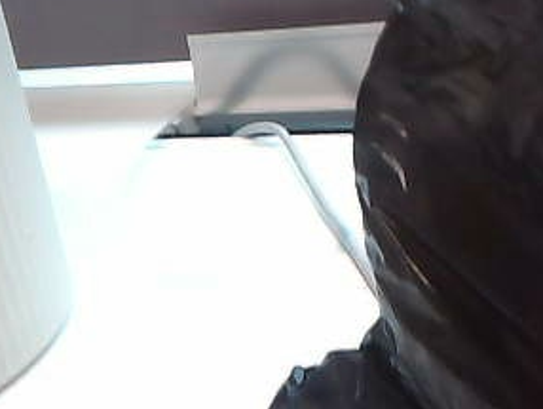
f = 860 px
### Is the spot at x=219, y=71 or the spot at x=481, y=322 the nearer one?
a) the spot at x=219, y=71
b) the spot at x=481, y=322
b

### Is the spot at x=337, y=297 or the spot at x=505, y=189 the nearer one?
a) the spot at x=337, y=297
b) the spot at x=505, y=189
b

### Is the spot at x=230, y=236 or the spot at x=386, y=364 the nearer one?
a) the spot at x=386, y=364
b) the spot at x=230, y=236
a

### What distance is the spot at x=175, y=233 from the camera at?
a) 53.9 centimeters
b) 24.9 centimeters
a

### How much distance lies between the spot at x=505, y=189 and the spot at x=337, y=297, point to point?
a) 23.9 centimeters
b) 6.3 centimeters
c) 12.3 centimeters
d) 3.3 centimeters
a

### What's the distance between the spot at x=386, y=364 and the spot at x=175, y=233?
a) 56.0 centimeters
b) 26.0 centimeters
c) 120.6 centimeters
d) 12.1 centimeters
b

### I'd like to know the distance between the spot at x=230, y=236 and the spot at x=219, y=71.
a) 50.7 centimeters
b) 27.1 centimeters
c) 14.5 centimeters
b

